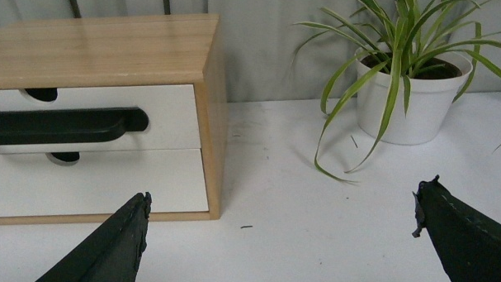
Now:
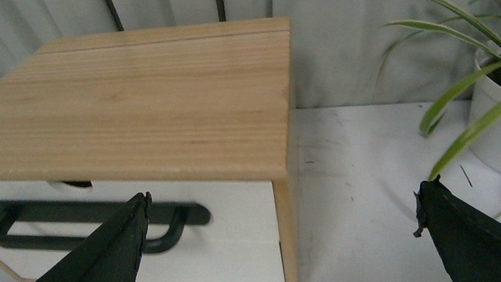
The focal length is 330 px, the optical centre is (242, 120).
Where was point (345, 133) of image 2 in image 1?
[266, 117]
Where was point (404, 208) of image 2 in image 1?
[307, 162]
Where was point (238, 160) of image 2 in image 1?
[170, 69]
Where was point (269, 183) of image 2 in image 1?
[191, 85]
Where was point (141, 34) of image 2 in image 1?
[99, 20]
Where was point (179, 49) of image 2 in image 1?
[131, 26]
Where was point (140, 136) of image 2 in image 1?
[98, 62]
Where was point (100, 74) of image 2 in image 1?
[63, 38]
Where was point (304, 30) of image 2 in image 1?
[232, 30]
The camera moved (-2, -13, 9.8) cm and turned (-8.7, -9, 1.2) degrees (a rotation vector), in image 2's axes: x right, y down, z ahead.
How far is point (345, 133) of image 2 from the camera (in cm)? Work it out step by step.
Match in image 1: (266, 117)
Lens distortion: small
Without the rotation = (266, 117) rotated by (8.7, 9, -1.2) degrees = (319, 65)
Shift in y = 65 − 133 = -68 px
Pixels from centre = 65 − 120 = -55 px
Depth = (focal length × move down − pixels from centre × move ahead) / shift = (330 × (-13) − (-55) × 9.8) / (-68) = (-4290 − (-539)) / (-68) = -3751 / (-68) = 55.2 cm
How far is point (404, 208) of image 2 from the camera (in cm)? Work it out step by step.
Match in image 1: (307, 162)
Lens distortion: small
Without the rotation = (307, 162) rotated by (8.7, 9, -1.2) degrees = (363, 110)
Shift in y = 110 − 208 = -98 px
Pixels from centre = 110 − 120 = -10 px
Depth = (focal length × move down − pixels from centre × move ahead) / shift = (330 × (-13) − (-10) × 9.8) / (-98) = (-4290 − (-98)) / (-98) = -4192 / (-98) = 42.8 cm
